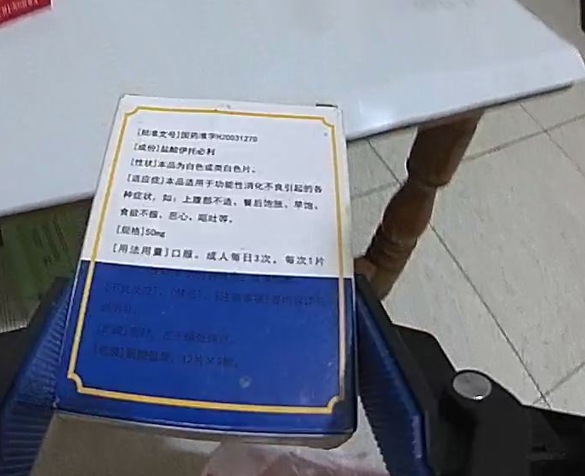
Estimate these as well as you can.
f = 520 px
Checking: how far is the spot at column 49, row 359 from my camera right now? 3.6 in
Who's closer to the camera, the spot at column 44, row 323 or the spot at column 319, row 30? The spot at column 44, row 323
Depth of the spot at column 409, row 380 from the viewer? 3.4 in
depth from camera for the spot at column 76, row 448 24.8 in
